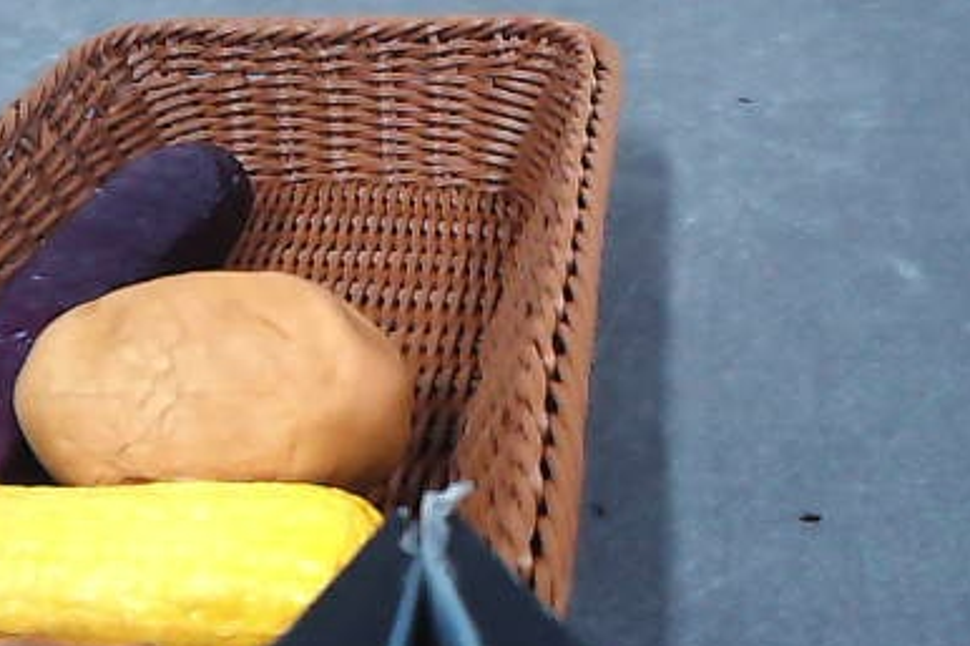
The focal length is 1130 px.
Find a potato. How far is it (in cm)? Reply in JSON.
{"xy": [192, 375], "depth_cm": 23.9}
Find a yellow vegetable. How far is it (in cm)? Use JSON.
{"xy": [192, 569], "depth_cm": 21.4}
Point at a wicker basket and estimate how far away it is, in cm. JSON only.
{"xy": [425, 154], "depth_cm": 40.7}
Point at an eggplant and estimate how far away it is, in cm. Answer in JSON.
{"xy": [169, 212], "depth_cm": 33.4}
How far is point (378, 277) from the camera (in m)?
0.367
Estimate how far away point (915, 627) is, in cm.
25.5
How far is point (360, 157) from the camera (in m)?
0.412
